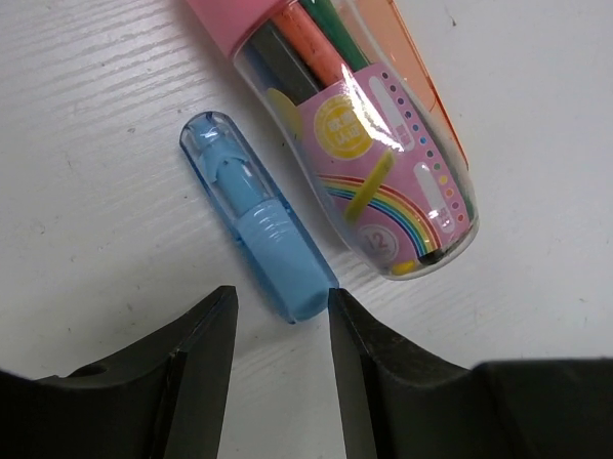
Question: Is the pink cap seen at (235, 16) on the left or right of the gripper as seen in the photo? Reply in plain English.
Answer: Compared with the jaws, the pink cap seen at (235, 16) is off to the left.

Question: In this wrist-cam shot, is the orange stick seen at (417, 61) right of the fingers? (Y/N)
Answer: Y

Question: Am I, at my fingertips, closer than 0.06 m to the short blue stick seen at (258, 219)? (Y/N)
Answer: Y

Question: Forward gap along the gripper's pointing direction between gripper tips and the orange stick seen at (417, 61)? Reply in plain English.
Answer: Counting only the direction the gripper points, the orange stick seen at (417, 61) is ahead of the jaw tips by 6.8 cm.

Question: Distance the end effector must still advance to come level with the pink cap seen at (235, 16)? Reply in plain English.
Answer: Along the gripper's pointing direction, the pink cap seen at (235, 16) lies ahead of the fingertips by 3.4 cm.

